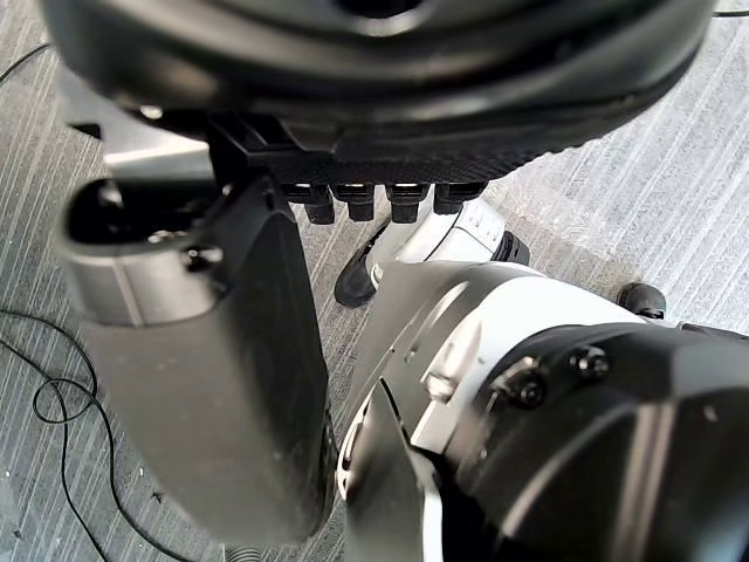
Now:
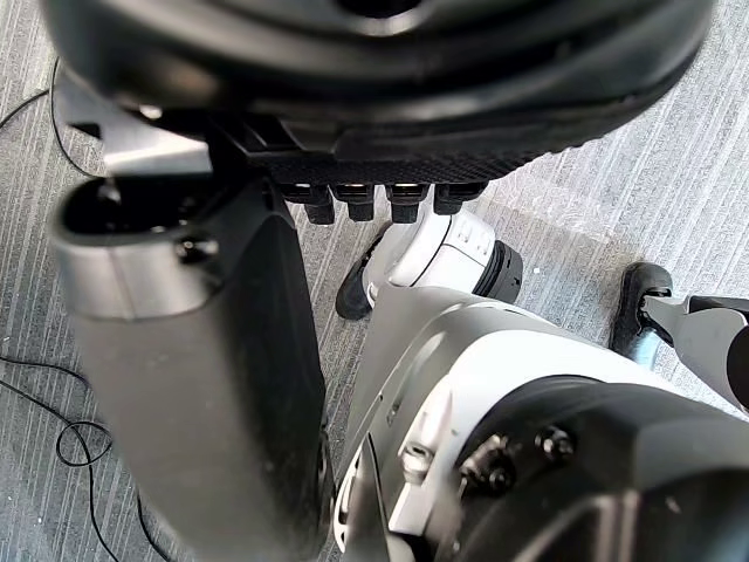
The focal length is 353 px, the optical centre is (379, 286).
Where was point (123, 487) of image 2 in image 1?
[97, 449]
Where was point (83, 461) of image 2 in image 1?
[59, 419]
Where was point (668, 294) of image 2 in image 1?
[661, 316]
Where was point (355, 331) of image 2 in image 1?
[350, 319]
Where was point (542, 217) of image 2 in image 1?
[548, 227]
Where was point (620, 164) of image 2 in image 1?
[631, 184]
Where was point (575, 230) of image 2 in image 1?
[578, 243]
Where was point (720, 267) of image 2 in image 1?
[713, 296]
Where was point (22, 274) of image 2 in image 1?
[18, 221]
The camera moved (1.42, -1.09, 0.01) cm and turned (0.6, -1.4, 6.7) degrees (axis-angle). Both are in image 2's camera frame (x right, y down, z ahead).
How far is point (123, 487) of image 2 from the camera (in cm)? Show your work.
Same point in image 1: (97, 449)
Lens distortion: small
With the camera's turn undone = (97, 449) rotated by (-0.6, 1.4, -6.7) degrees = (130, 481)
Disparity in x = 130 − 123 = 7 px, too small to triangulate
Depth by eye ≈ 69.3 cm
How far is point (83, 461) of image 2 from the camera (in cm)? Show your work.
Same point in image 1: (59, 419)
Lens distortion: small
With the camera's turn undone = (59, 419) rotated by (-0.6, 1.4, -6.7) degrees = (90, 456)
Disparity in x = 90 − 83 = 7 px, too small to triangulate
Depth by eye ≈ 69.2 cm
